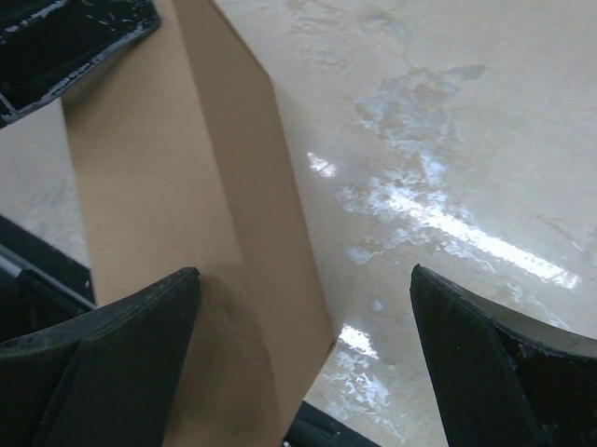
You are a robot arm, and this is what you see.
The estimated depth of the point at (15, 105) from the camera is 135 mm.
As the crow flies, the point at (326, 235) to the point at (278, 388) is 198 mm.
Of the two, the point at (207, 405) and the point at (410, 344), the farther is the point at (410, 344).
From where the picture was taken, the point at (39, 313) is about 382 mm away.
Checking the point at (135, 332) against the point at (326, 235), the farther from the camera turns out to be the point at (326, 235).
